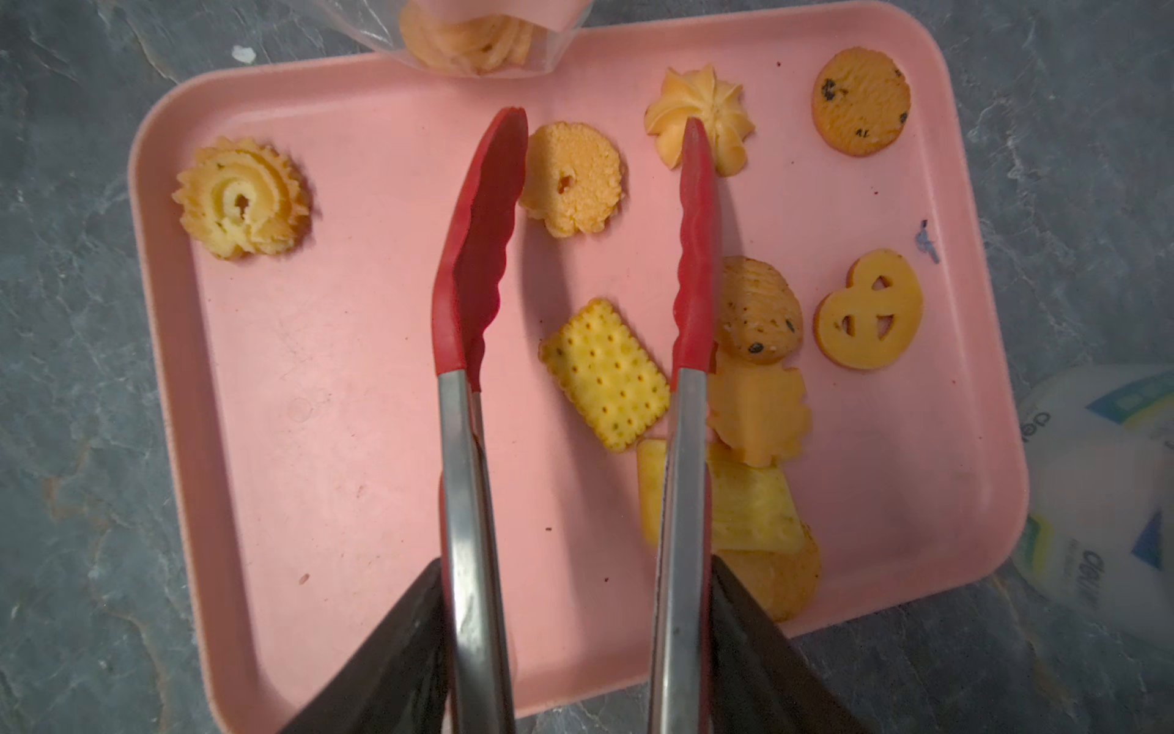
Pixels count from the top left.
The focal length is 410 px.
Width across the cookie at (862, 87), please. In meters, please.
0.042m
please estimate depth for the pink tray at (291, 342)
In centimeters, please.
14.8cm
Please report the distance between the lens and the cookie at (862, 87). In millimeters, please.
170mm
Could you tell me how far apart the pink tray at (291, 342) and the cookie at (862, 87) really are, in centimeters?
24.3cm
